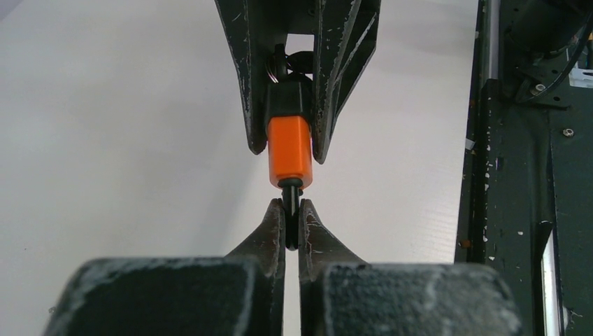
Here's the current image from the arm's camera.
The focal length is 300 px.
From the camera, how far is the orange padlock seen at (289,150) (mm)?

127 mm.

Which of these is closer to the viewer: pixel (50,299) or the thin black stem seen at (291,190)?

The thin black stem seen at (291,190).

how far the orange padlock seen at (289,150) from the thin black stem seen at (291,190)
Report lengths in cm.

1.7 cm.

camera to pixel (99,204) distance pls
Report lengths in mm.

321 mm.

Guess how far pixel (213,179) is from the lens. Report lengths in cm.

32.4 cm.

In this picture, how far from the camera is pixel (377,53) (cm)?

38.9 cm.

